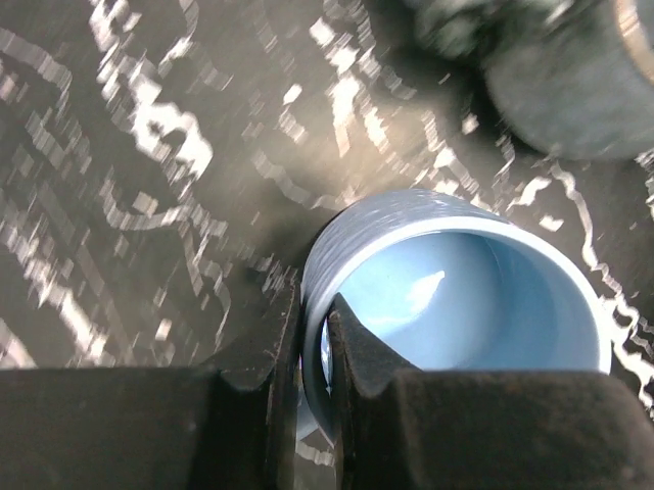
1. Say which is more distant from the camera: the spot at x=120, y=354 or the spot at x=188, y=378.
the spot at x=120, y=354
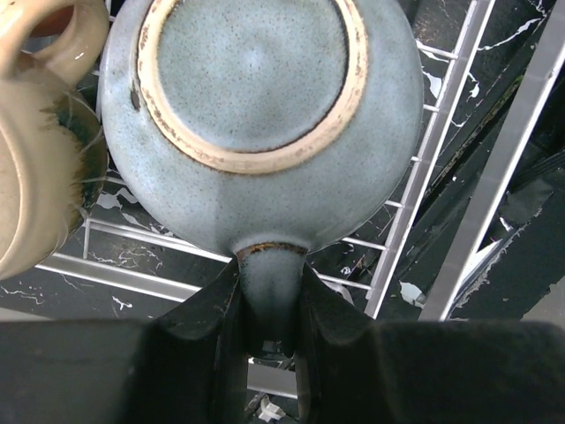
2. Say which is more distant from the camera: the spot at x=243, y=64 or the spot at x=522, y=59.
the spot at x=522, y=59
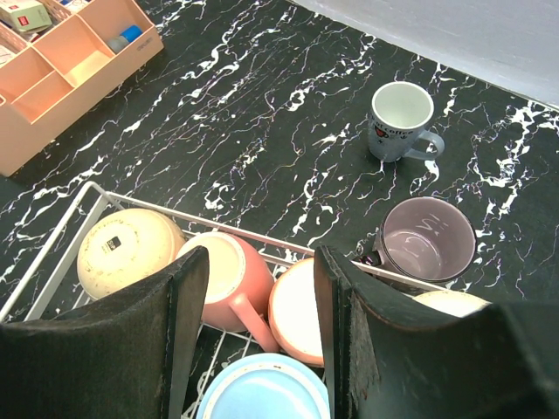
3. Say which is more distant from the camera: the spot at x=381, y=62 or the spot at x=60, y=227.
the spot at x=381, y=62
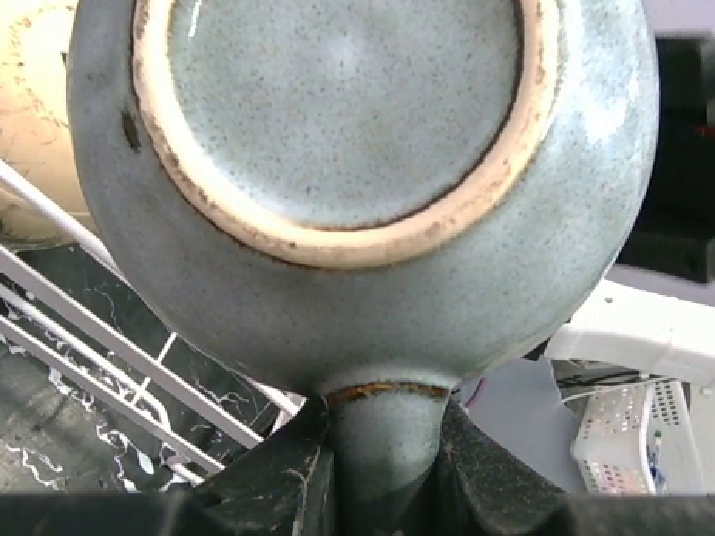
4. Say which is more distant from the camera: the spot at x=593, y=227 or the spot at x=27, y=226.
the spot at x=27, y=226
